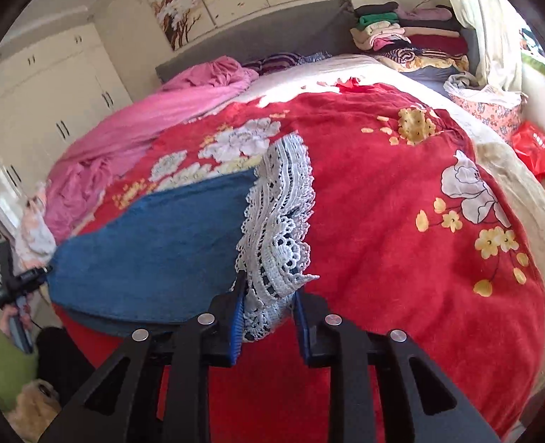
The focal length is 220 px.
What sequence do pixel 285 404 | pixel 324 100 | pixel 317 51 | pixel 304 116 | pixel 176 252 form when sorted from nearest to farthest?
pixel 285 404
pixel 176 252
pixel 304 116
pixel 324 100
pixel 317 51

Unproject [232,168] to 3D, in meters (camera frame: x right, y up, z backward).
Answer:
(-0.063, 0.084, -0.331)

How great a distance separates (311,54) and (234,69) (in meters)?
0.916

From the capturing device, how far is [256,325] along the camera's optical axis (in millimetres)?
101

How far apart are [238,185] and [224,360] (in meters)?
0.218

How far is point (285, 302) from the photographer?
10.0 centimetres

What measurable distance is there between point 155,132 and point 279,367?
3.048ft

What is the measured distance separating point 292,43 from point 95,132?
1.752 metres

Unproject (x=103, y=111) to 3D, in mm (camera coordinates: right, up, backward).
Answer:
(-2117, 1396, -1845)

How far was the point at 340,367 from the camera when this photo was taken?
0.171 feet

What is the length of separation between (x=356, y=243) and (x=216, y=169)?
26.5cm

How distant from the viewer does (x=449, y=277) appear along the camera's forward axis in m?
0.113

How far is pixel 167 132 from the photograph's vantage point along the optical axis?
28.84 inches

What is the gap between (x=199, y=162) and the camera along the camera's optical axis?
385 mm

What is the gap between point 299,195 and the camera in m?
0.143

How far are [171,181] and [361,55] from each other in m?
1.483

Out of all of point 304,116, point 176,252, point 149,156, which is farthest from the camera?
point 149,156

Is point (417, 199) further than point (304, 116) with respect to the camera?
No

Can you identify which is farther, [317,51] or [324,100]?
[317,51]

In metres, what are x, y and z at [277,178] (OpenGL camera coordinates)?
(0.004, 0.032, -0.161)

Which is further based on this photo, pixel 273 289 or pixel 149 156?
pixel 149 156

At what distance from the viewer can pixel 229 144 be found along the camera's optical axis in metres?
0.394

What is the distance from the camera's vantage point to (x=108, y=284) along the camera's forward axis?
216 mm
